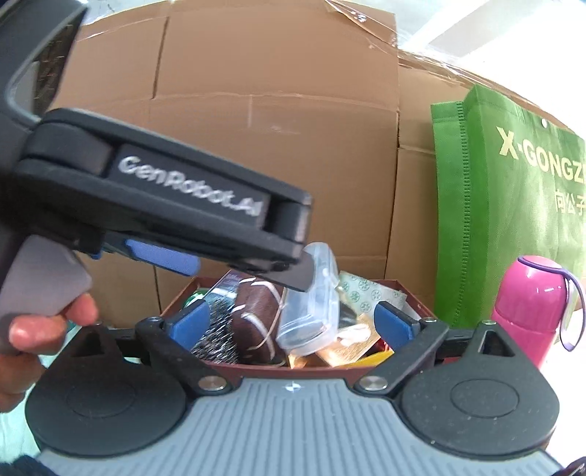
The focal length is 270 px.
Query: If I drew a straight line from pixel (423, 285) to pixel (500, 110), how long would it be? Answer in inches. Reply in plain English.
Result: Looks like 10.6in.
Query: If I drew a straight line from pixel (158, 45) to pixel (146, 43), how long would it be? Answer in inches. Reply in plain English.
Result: Looks like 0.9in.
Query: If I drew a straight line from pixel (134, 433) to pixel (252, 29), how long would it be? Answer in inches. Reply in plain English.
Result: Looks like 15.8in.
